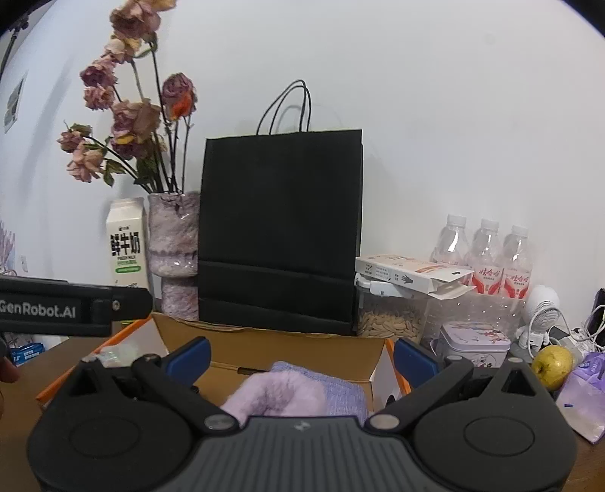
Question: Now determine: the open cardboard box at [264, 346] or pixel [446, 372], which is farther from the camera? Format: JSON
Answer: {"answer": "open cardboard box at [264, 346]"}

Question: how far is it the lilac fluffy cloth at [280, 394] to the open cardboard box at [264, 346]
Measure in cm. Format: JSON
Answer: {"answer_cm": 18.9}

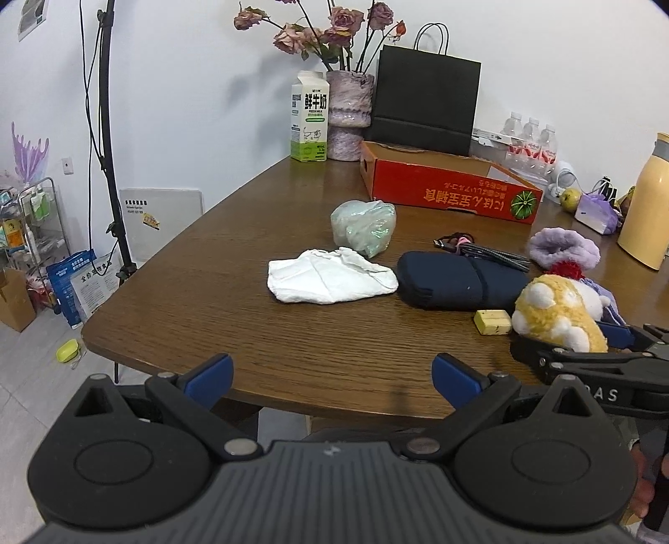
Question: how far is it the white cloth at [330, 280] to the small yellow block at [493, 322]
Measure in cm. Format: JSON
Answer: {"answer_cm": 14.6}

